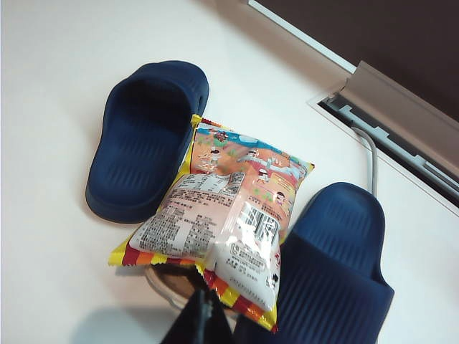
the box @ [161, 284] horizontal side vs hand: left
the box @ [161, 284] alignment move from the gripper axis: 5.3 cm to the left / 13.9 cm down
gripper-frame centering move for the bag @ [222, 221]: 0.2 cm to the left / 8.5 cm down
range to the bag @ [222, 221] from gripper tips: 15.9 cm
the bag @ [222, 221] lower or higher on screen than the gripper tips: higher
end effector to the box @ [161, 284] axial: 11.8 cm
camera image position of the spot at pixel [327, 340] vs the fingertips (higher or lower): lower
